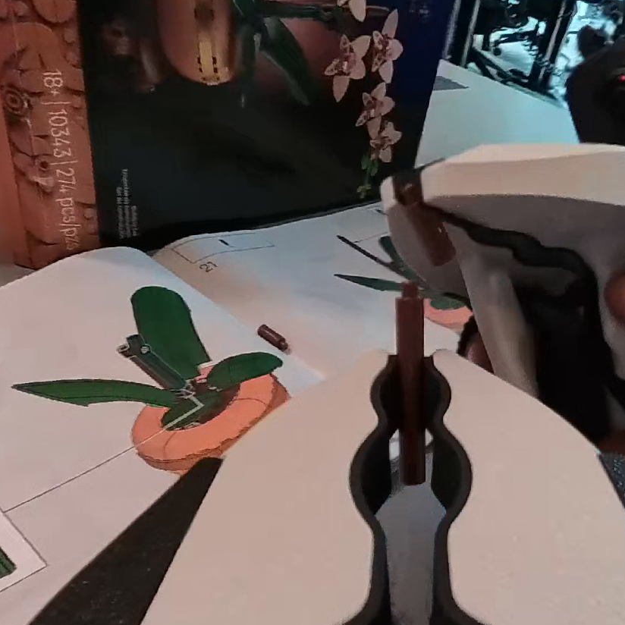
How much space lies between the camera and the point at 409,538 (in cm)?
19.6

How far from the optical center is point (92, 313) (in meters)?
0.275

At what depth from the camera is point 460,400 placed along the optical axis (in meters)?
0.105

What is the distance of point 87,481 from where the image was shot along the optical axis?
20.6cm

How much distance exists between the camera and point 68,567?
0.586 feet

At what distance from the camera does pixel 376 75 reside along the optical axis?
384 mm

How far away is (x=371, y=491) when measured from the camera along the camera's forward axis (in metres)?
0.096

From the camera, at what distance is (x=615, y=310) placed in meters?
0.131
